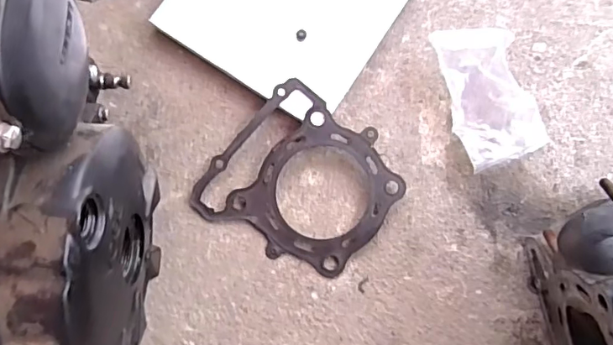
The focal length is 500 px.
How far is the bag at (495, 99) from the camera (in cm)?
43.3
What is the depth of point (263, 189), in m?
0.41
